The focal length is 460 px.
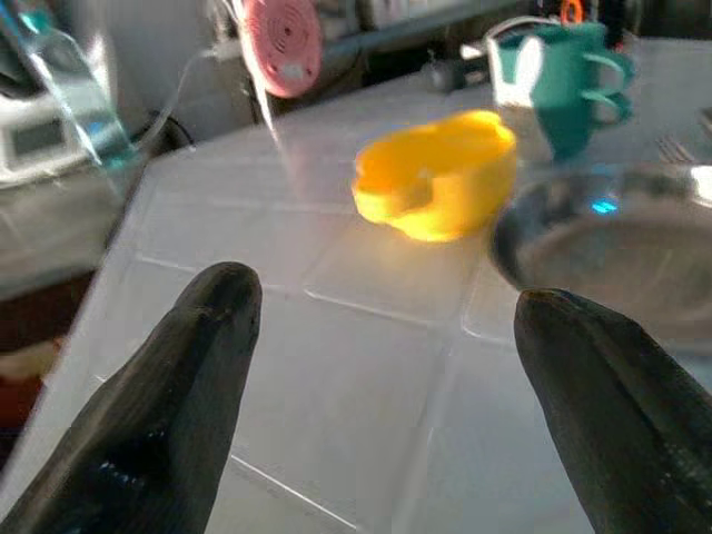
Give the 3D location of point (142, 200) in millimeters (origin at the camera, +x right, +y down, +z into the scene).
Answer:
(-276, -80, 574)

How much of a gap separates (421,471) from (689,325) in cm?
14.0

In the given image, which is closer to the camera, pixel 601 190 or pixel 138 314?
pixel 601 190

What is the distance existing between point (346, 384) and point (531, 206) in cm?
15.6

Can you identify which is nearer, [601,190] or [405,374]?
[405,374]

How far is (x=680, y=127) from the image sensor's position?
0.378m

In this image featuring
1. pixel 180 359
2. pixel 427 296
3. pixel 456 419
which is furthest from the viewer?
pixel 427 296

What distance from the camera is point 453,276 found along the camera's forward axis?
0.282 metres

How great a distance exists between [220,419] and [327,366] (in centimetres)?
17.2

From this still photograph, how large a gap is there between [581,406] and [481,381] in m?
0.142

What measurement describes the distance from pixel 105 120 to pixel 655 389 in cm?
84.8

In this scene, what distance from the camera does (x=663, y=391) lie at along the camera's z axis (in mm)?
63

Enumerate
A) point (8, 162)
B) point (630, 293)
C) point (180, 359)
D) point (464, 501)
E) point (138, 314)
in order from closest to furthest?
point (180, 359)
point (464, 501)
point (630, 293)
point (138, 314)
point (8, 162)

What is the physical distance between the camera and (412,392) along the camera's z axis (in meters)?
0.217

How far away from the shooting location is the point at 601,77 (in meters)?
0.327

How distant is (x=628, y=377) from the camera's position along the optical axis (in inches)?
2.63

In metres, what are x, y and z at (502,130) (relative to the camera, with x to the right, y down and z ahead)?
(0.101, -0.094, 0.320)

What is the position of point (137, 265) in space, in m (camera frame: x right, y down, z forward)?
(-0.205, 0.002, 0.415)

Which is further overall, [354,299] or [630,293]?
[354,299]

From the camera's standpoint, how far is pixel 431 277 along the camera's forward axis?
287 millimetres

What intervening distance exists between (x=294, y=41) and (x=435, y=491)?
68.7cm

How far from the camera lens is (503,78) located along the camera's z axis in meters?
0.356

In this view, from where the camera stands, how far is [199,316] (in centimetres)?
7.5
